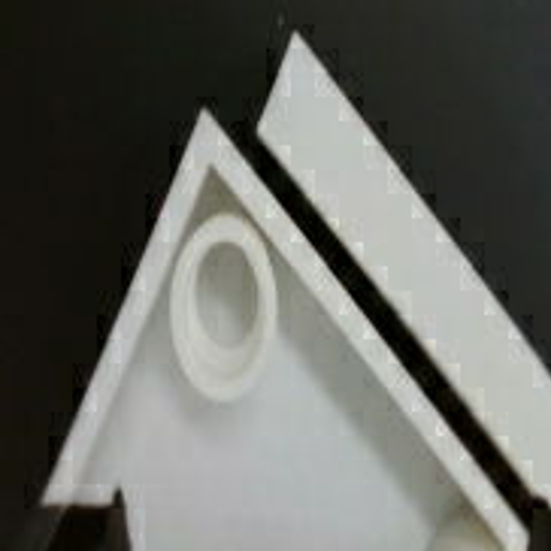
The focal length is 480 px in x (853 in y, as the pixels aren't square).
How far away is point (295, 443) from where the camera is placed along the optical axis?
0.587 ft

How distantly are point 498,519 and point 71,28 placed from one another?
0.573 feet

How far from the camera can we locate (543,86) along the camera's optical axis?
0.18 metres

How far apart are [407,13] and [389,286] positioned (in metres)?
0.06

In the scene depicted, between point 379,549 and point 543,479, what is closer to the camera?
point 543,479

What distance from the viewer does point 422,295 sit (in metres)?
0.15

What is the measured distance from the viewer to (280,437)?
0.18m

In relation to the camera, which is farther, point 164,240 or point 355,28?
point 355,28

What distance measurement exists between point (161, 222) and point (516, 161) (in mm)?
135

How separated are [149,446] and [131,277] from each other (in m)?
0.04

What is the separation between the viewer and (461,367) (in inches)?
6.18

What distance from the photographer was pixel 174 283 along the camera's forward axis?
0.15 m

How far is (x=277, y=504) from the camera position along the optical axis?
180mm

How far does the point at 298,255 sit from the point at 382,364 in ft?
0.11

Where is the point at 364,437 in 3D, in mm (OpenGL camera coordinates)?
(34, -35, -180)

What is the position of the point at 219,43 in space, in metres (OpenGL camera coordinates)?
(-0.020, 0.046, -0.172)

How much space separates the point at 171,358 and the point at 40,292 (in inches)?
1.84

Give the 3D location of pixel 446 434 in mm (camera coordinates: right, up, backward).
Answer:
(57, -30, -158)

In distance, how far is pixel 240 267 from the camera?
172 mm

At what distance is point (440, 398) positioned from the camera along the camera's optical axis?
0.18 metres
